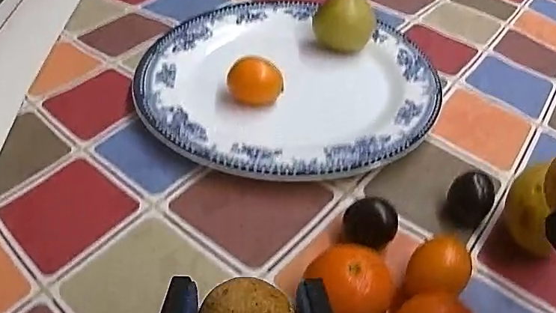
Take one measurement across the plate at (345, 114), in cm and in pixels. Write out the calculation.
Actual size ≈ 21.4 cm
Edges: (132, 90), (441, 90)
Size in the image = 441 - 132 = 309 px
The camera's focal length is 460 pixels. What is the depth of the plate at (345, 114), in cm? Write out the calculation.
Distance from the camera = focal length · actual size / size in the image = 460 · 21.4 / 309 = 31.9 cm
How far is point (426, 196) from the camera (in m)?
0.249
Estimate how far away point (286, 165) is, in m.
0.253
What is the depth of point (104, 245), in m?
0.234
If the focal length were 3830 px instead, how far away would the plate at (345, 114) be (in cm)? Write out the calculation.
Distance from the camera = focal length · actual size / size in the image = 3830 · 21.4 / 309 = 265.2 cm
